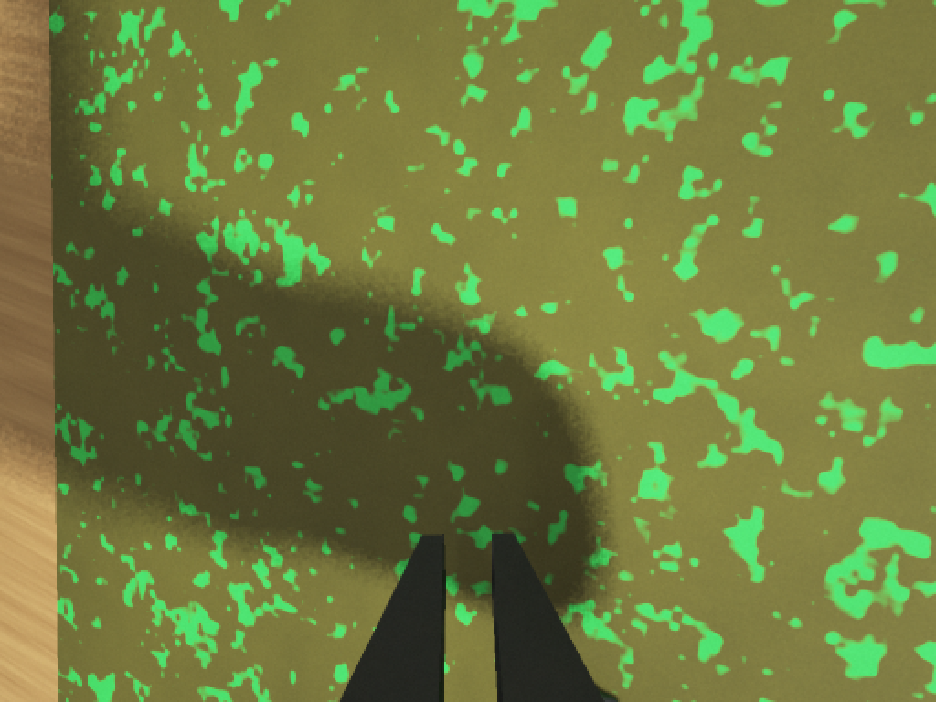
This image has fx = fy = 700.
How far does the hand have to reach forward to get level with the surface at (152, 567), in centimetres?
4.8 centimetres

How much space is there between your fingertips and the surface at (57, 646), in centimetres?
17.1 centimetres

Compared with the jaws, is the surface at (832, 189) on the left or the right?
Right

